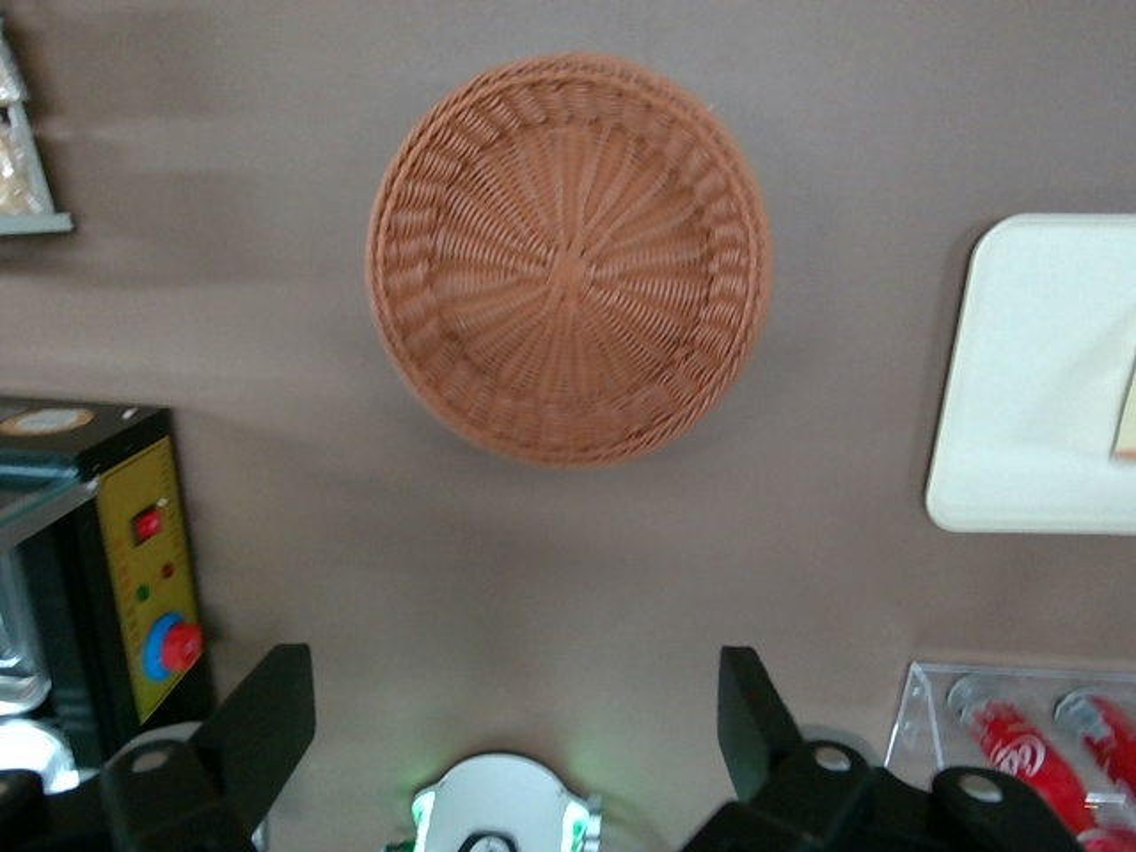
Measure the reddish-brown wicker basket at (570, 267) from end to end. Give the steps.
Physical size ≈ 28.9 cm
Endpoints: (537, 59), (601, 464)
Size in pixels = √((601 - 537)² + (464 - 59)²) = 410 px
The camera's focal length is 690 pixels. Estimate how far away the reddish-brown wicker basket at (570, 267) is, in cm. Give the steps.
Distance = focal length × physical size / size in pixels = 690 × 28.9 / 410 = 48.6 cm
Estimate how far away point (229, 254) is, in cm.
55.6
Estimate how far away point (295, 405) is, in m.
0.598
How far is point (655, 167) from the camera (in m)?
0.509
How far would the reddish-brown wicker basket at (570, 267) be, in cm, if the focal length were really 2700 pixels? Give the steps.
Distance = focal length × physical size / size in pixels = 2700 × 28.9 / 410 = 190.3 cm
